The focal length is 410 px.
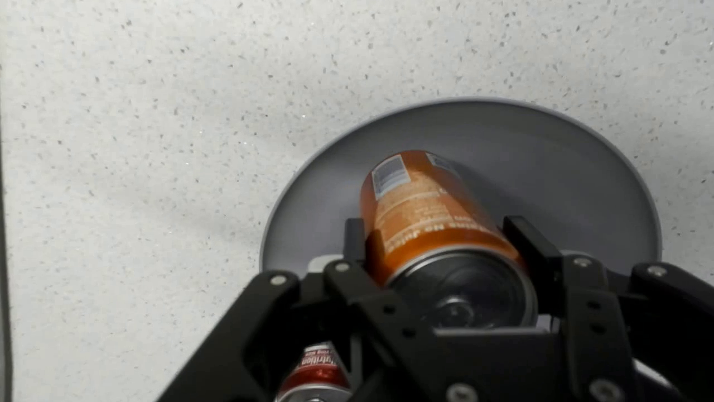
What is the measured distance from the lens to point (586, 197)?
255 mm

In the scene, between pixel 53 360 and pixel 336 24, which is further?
pixel 53 360

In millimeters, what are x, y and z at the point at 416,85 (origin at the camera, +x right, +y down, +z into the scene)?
(32, -64, 235)

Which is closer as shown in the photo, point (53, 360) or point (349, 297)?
point (349, 297)

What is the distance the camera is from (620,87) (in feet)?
0.753

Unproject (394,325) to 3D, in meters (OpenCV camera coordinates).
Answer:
(0.007, 0.028, 0.088)

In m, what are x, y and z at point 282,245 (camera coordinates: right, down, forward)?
(-0.054, 0.034, 0.279)

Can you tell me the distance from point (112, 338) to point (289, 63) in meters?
0.278

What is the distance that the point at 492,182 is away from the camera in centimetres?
25.6

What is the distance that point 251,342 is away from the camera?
93mm

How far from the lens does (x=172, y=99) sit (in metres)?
0.246

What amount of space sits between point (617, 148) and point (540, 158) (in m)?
0.046

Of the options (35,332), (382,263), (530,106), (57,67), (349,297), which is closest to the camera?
(349,297)

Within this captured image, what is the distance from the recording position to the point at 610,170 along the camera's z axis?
0.242 meters

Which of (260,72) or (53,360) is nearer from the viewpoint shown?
(260,72)

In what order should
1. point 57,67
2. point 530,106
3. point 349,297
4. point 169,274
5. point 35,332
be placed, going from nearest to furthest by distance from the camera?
point 349,297 → point 530,106 → point 57,67 → point 169,274 → point 35,332

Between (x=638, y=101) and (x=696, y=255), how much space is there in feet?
0.410

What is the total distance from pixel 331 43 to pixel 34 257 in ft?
0.904

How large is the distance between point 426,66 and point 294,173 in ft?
0.344

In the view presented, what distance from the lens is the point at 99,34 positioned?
0.758ft

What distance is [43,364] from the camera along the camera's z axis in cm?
35.9

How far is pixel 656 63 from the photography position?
0.223m

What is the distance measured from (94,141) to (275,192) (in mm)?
119
